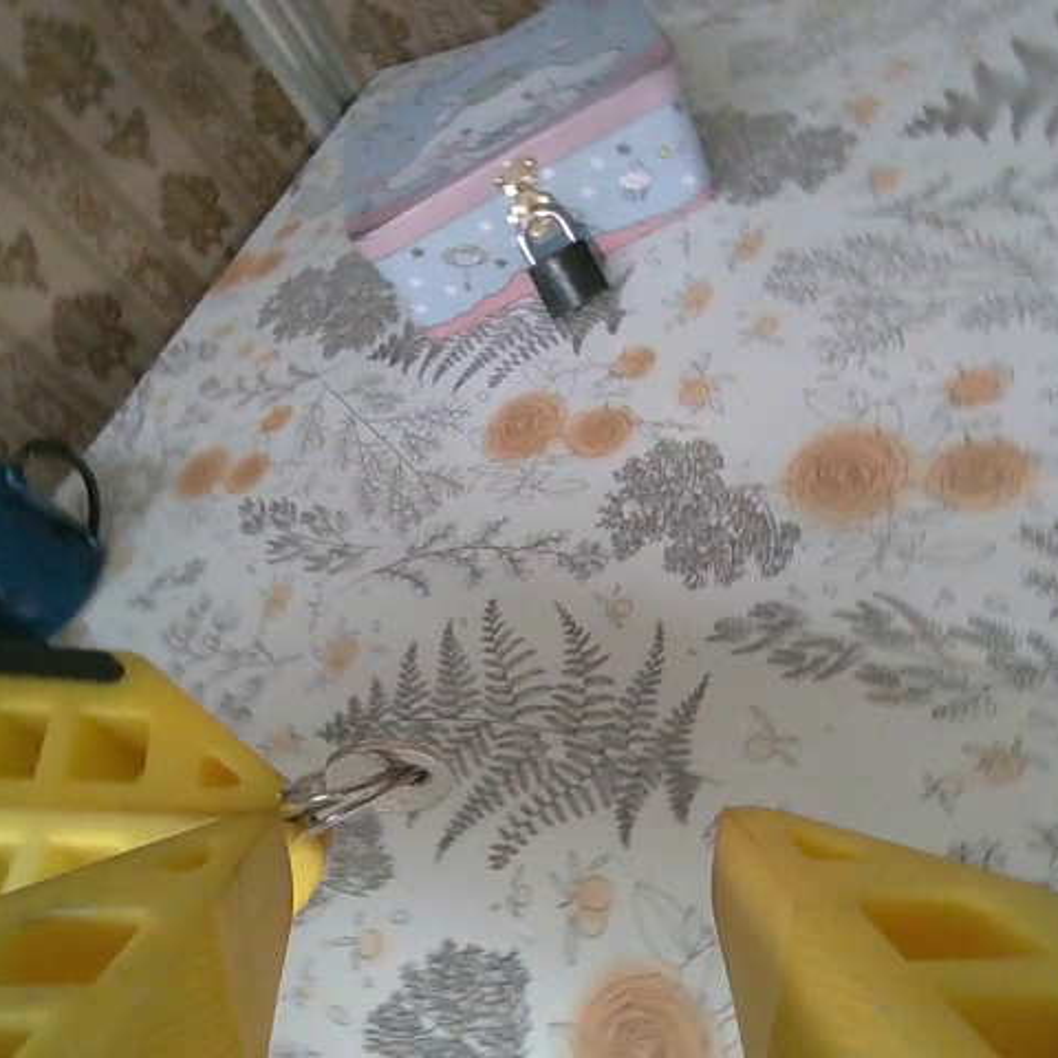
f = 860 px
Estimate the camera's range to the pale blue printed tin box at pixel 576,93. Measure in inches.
Approx. 15.7in.
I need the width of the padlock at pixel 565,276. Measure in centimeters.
Approx. 3.1cm.
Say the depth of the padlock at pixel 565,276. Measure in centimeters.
Approx. 41.6cm.
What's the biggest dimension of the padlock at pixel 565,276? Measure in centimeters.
Approx. 5.0cm.
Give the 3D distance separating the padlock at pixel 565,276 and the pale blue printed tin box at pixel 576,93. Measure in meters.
Approx. 0.083m.
